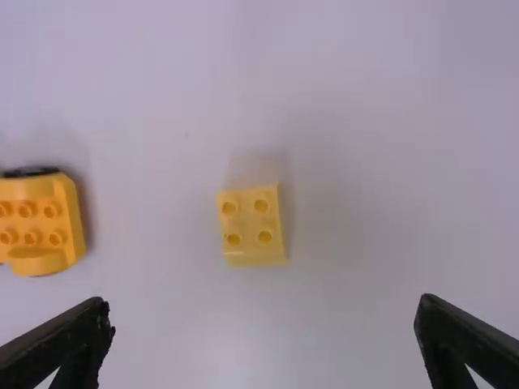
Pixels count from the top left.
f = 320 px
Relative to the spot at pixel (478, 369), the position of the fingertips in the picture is higher.
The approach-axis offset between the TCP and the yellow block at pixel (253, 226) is 0.07 m.
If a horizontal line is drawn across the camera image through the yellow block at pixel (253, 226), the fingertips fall below it.
